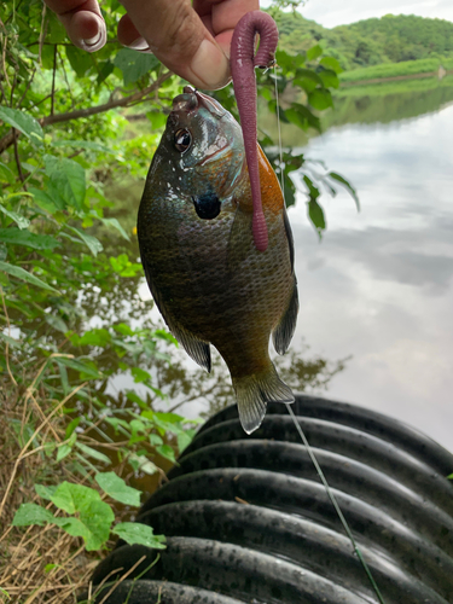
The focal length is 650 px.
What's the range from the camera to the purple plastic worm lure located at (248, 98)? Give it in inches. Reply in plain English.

Looking through the camera, the purple plastic worm lure located at (248, 98) is about 10.1 inches away.

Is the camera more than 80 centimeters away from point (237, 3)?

no

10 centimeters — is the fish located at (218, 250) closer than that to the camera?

no

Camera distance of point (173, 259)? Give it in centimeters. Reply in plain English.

Seen from the camera, point (173, 259) lies at a depth of 28.8 centimeters.

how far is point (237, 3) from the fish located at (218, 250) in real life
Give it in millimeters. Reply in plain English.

The vector from the fish located at (218, 250) to point (237, 3) has a length of 135 millimeters.

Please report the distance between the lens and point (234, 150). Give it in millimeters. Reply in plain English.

Point (234, 150) has a depth from the camera of 293 millimeters.

